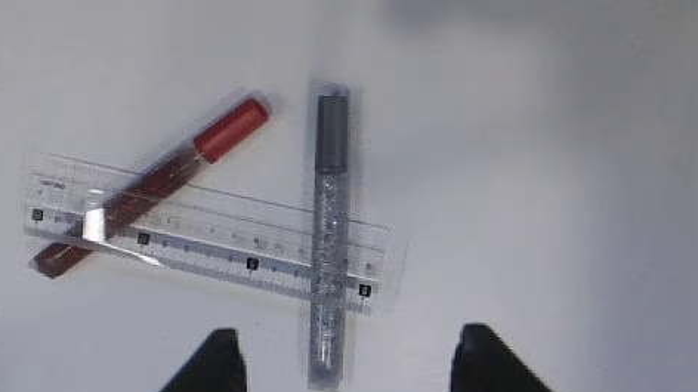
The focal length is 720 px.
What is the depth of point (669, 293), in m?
0.299
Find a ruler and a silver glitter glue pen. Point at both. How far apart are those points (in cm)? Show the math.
Ruler: pixel (247, 241), depth ~ 31.4 cm
Silver glitter glue pen: pixel (333, 187), depth ~ 30.6 cm
Difference across the image ~ 4.4 cm
Depth difference = 31.4 - 30.6 = 0.8 cm
Distance = sqrt(difference across the image**2 + depth difference**2) = sqrt(4.4**2 + 0.8**2) = 4.5 cm
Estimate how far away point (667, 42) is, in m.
0.288
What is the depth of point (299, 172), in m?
0.318
